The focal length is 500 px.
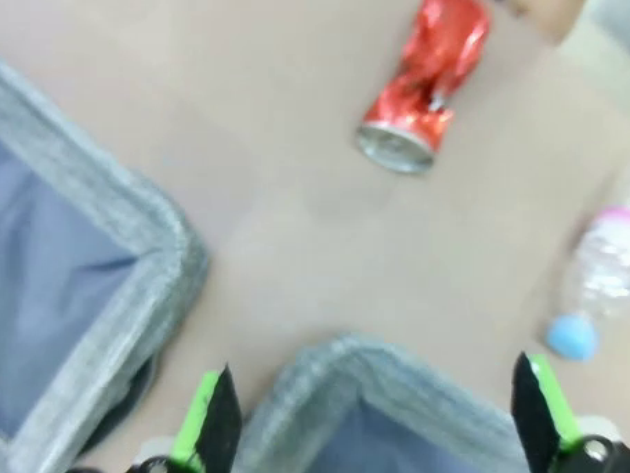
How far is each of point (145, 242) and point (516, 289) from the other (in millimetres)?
243

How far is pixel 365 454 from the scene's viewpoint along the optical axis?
0.288 metres

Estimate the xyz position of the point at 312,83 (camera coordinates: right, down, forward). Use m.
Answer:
(-0.002, -0.104, 0.335)

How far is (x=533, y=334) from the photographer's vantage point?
0.320m

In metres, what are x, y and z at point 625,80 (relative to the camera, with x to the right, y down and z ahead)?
(1.069, -0.553, 1.469)

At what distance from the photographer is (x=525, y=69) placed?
355 mm

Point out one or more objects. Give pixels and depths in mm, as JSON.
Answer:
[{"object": "crushed red can", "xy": [427, 75], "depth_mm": 299}, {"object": "pink-labelled bottle", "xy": [619, 252], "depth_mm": 288}]

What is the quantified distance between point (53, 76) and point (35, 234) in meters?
0.115

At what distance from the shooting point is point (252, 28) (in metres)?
0.338

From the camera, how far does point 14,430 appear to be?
27.0 centimetres

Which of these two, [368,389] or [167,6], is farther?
[167,6]

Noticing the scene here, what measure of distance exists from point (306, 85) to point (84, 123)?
15.4 cm

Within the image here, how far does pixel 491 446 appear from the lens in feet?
0.829

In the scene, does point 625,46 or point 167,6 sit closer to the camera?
point 167,6

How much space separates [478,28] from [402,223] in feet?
0.472

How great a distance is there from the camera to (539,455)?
0.338ft

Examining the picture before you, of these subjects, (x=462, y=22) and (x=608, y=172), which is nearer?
(x=462, y=22)

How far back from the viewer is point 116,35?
0.328 meters
